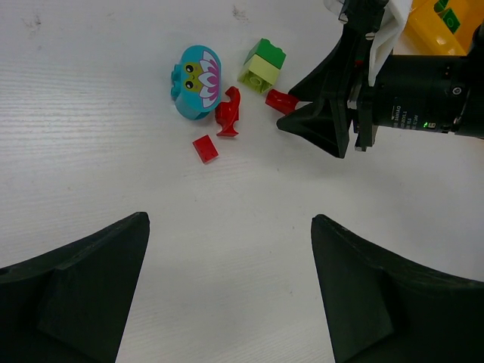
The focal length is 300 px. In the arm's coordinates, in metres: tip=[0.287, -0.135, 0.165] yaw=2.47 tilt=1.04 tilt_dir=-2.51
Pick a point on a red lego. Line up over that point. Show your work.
Red lego: at (228, 110)
Going straight down, the gripper lands at: (170, 216)
Error right in the image ≈ 0.050 m
Error up in the image ≈ 0.106 m
Image right, in the arm's axes = (cos(yaw), sin(yaw)) = (cos(2.47), sin(2.47)) = (-0.783, 0.622)
Image up, in the arm's axes = (-sin(yaw), cos(yaw)) = (-0.622, -0.783)
Move = error right × image right + error up × image up = 0.050 × (-0.783, 0.622) + 0.106 × (-0.622, -0.783) = (-0.105, -0.052) m
New position = tip + move = (0.287, -0.135) + (-0.105, -0.052) = (0.182, -0.187) m
Distance to move = √((-0.105)² + (-0.052)²) = 0.117 m
Lined up before moving (within 0.02 m)? 0.117 ≥ 0.02, so no
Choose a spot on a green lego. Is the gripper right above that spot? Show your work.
Green lego: at (265, 49)
Going straight down, the gripper lands at: (170, 216)
Error right in the image ≈ 0.082 m
Error up in the image ≈ 0.169 m
Image right, in the arm's axes = (cos(yaw), sin(yaw)) = (cos(2.47), sin(2.47)) = (-0.783, 0.622)
Image up, in the arm's axes = (-sin(yaw), cos(yaw)) = (-0.622, -0.783)
Move = error right × image right + error up × image up = 0.082 × (-0.783, 0.622) + 0.169 × (-0.622, -0.783) = (-0.169, -0.081) m
New position = tip + move = (0.287, -0.135) + (-0.169, -0.081) = (0.118, -0.216) m
Distance to move = √((-0.169)² + (-0.081)²) = 0.187 m
Lined up (within 0.02 m)? 0.187 ≥ 0.02, so no
